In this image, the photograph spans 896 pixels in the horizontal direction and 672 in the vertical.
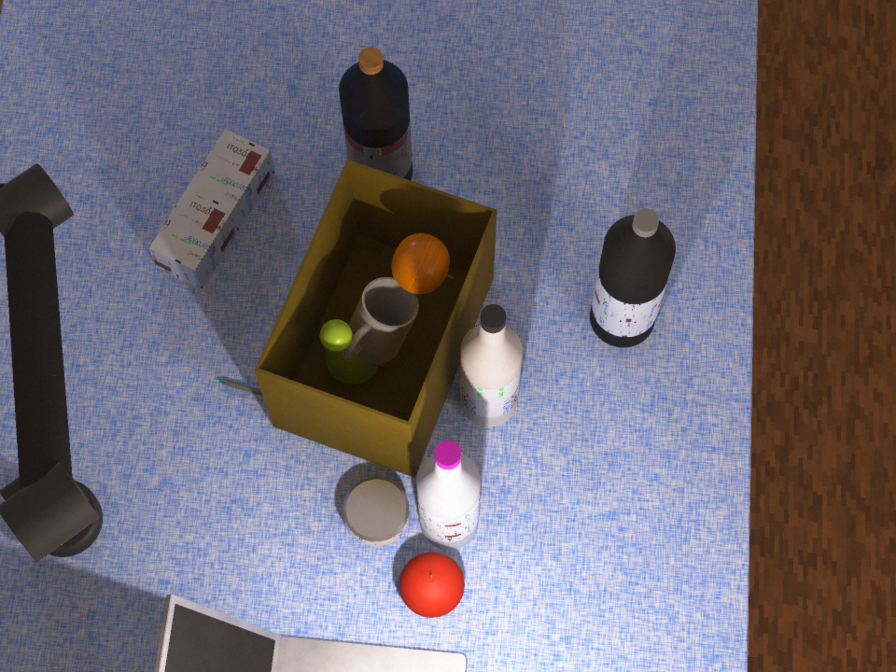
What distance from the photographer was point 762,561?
3.115 m

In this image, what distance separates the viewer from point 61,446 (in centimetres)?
181.8

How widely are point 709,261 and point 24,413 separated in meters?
0.964

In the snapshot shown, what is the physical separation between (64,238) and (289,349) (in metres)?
0.400

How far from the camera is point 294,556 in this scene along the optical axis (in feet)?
7.111

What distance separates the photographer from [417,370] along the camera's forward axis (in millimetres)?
2254

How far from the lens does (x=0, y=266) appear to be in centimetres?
231.4

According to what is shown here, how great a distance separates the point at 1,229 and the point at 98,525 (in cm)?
43.1

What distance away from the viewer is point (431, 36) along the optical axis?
2439 mm

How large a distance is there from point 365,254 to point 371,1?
402mm

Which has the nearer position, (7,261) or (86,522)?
(86,522)

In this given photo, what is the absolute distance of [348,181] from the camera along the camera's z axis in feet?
7.070

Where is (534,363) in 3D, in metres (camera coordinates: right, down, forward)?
(0.115, 0.037, 2.259)

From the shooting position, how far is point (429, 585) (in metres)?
2.077

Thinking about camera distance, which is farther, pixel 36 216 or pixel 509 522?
pixel 509 522

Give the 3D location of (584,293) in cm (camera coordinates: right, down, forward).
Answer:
(18.5, -5.8, 229.5)

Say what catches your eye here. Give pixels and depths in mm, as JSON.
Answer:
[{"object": "box", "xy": [213, 209], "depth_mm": 2267}]

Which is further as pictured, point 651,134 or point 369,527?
point 651,134
